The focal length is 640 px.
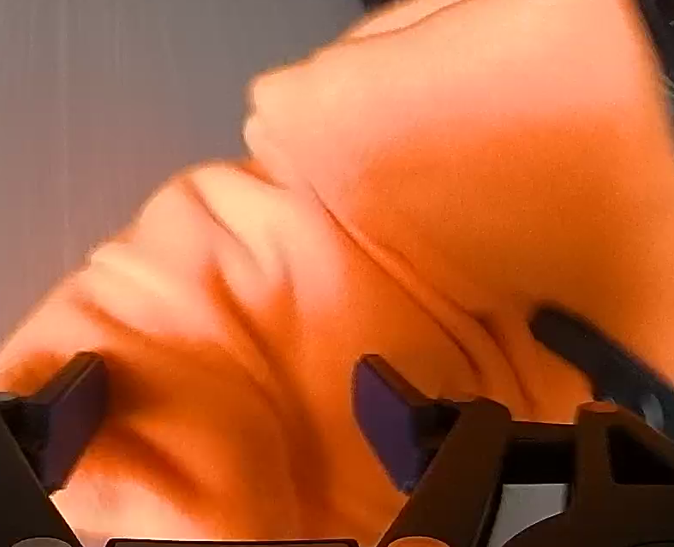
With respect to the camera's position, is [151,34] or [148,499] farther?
[151,34]

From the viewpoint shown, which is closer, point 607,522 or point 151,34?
point 607,522

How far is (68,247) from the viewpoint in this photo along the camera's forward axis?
21.4 cm

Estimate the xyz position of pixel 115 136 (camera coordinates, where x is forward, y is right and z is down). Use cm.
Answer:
(25.1, -9.0, -5.6)

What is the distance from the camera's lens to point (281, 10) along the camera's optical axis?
0.42m

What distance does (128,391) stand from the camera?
0.443 feet

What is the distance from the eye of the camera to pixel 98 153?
24.0 cm

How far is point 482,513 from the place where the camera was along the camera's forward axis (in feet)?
0.25

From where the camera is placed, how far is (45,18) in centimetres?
23.8

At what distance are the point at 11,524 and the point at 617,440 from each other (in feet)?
0.28

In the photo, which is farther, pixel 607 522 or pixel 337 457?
pixel 337 457

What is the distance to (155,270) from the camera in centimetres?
14.8

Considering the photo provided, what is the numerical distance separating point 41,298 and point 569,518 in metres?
0.18

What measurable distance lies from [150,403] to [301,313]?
4.4 cm

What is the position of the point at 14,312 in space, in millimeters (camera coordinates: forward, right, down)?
(188, -101, 14)

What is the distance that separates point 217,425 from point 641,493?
3.52 inches

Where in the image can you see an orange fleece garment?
(408, 228)

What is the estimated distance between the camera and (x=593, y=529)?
0.07m
